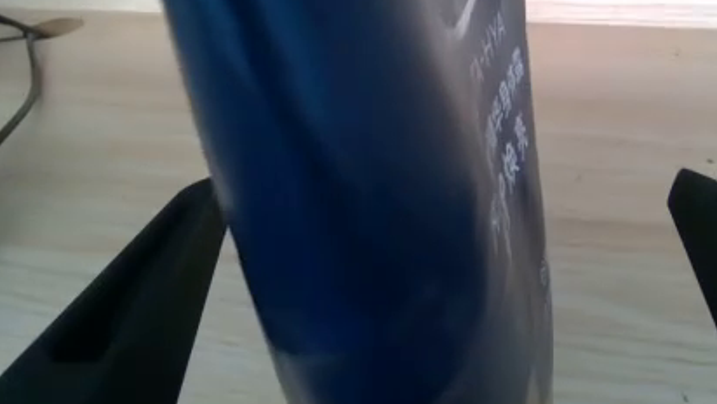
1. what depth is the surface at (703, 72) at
Maybe 32.8 centimeters.
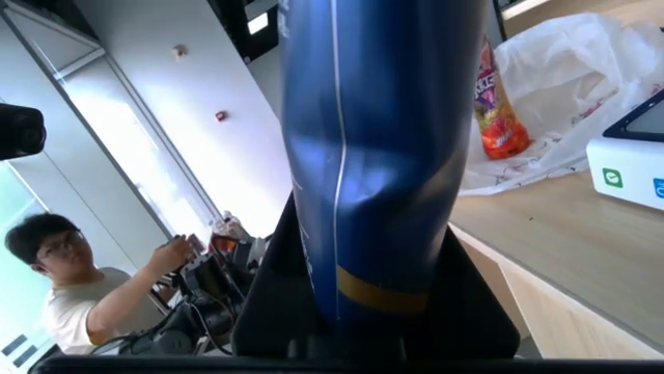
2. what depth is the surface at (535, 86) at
Maybe 56.3 centimeters.
